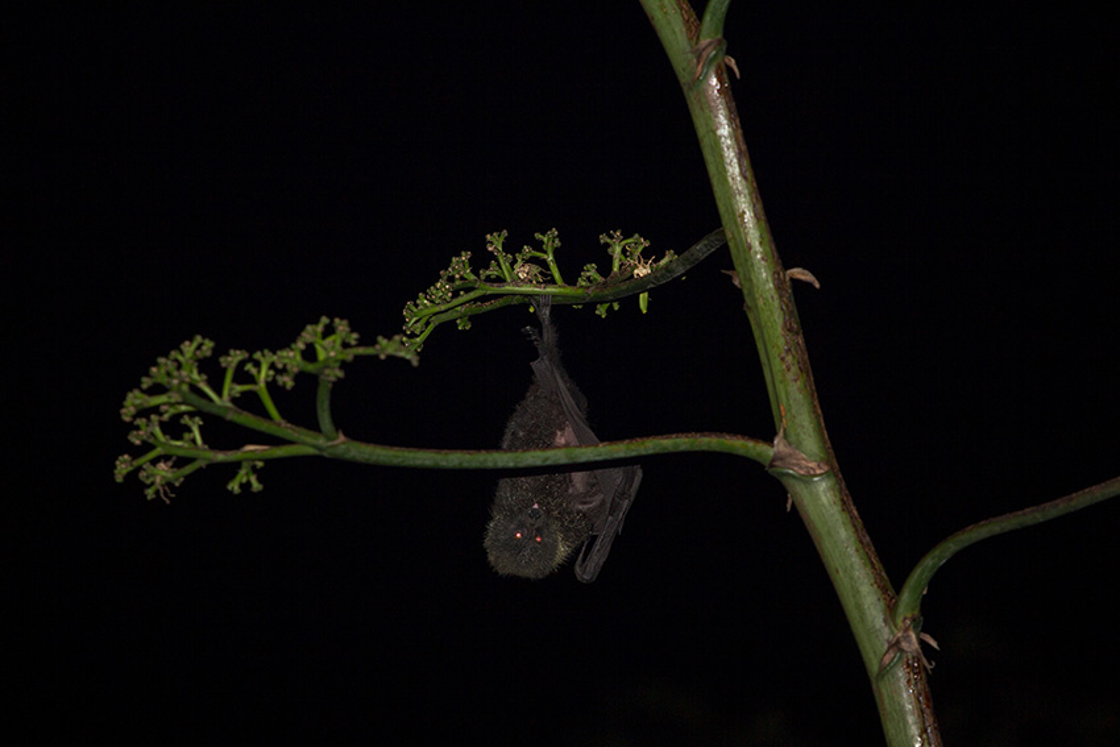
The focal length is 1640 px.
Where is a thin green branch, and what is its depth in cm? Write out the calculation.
Position in the image: (551, 453)
Edges: (326, 453), (772, 449)
Apparent size = sqrt((772 - 326)**2 + (453 - 449)**2) = 446 px
Actual size ~ 39.0 cm
Depth = focal length * actual size / apparent size = 1640 * 39.0 / 446 = 143.4 cm
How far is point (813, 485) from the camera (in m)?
1.466
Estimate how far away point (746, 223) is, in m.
1.462
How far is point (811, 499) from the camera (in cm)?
146.7
